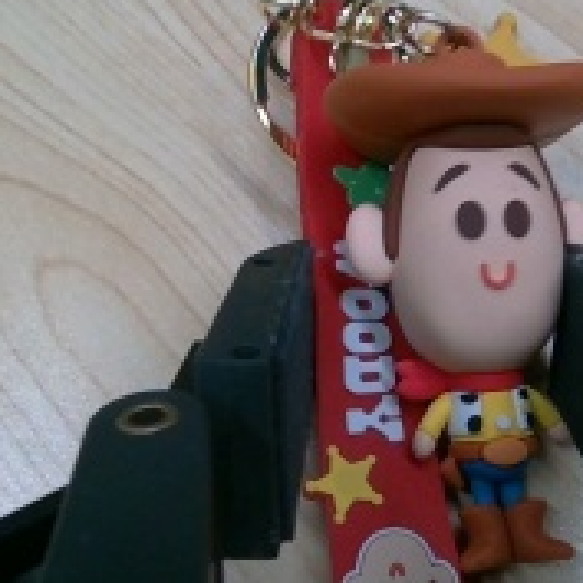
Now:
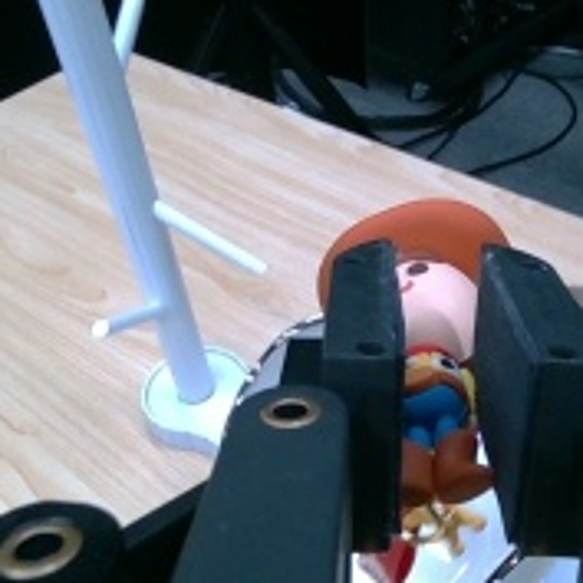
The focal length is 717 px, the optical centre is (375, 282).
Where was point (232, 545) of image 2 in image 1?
on the gripper
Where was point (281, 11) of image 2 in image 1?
out of view
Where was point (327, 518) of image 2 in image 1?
on the gripper
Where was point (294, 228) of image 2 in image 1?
out of view
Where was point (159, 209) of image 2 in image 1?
out of view
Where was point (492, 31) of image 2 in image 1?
out of view
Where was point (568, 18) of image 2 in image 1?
out of view
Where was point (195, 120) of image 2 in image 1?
out of view
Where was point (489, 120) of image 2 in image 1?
out of view
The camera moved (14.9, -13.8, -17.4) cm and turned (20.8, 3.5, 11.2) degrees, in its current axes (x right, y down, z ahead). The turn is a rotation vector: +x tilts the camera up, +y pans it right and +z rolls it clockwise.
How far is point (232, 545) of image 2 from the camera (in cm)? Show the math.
In image 1: it moves with the camera, so can't triangulate
Depth ≈ 5.5 cm
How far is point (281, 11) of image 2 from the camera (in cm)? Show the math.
In image 1: out of view, so can't triangulate
Depth ≈ 161.8 cm
